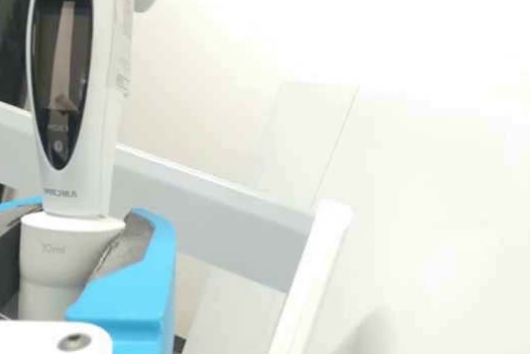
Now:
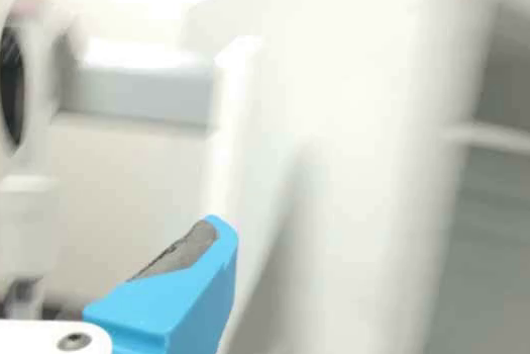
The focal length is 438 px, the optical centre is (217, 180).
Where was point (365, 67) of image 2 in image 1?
[483, 267]
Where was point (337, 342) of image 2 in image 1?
out of view
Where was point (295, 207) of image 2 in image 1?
out of view
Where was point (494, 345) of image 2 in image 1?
out of view
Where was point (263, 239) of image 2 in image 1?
out of view
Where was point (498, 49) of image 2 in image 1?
out of view
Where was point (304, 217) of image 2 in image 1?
out of view
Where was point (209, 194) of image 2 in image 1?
out of view
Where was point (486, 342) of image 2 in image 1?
out of view
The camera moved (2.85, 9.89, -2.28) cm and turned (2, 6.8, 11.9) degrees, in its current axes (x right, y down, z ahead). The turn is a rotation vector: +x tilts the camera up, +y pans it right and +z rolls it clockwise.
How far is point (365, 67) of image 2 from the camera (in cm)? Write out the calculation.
Same point in image 1: (483, 267)
Lens distortion: small
Corrected for the turn = (483, 267) rotated by (-2, -6.8, -11.9) degrees = (430, 228)
Shift in y = 228 - 67 = 161 px
Pixels from centre = 228 - 180 = 48 px
Depth = (focal length * move down - pixels from centre * move ahead) / shift = (438 * 9.89 - 48 * (-2.28)) / 161 = (4331.82 - (-109.44)) / 161 = 4441.26 / 161 = 27.6 cm
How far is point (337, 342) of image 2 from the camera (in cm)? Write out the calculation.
Same point in image 1: out of view, so can't triangulate
Estimated depth ≈ 28.5 cm
